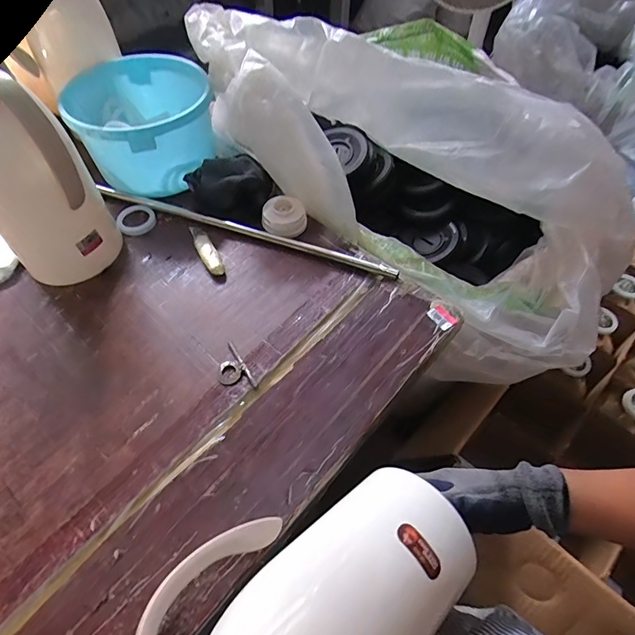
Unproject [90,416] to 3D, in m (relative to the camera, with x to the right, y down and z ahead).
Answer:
(-0.261, 0.114, 0.487)

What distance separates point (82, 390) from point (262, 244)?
1.037 feet

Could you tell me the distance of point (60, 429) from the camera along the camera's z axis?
1.574 ft

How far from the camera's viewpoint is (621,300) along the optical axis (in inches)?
37.74

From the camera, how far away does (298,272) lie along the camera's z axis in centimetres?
62.2

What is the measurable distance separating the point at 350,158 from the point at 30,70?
0.577m

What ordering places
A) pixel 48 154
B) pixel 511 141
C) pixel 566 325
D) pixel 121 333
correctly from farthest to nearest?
pixel 511 141
pixel 566 325
pixel 121 333
pixel 48 154

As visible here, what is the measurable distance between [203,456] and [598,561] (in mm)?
567

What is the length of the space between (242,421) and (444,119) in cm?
63.8

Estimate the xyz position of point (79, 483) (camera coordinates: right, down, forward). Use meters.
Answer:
(-0.251, 0.175, 0.446)

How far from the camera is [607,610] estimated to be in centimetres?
55.9

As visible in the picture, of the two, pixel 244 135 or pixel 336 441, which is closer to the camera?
pixel 336 441

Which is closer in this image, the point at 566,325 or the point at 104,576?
the point at 104,576

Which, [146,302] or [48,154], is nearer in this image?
[48,154]

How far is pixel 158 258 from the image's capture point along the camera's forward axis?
63.6 centimetres

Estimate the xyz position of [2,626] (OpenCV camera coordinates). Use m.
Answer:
(-0.281, 0.276, 0.378)

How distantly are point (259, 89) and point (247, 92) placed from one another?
0.66 inches

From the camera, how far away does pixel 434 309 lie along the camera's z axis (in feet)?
1.960

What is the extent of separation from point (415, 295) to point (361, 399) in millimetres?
191

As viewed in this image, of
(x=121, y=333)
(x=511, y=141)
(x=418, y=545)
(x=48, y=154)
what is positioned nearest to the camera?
(x=418, y=545)

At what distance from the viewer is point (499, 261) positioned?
3.034 feet

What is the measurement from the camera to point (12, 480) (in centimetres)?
44.8

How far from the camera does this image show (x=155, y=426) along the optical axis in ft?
1.584
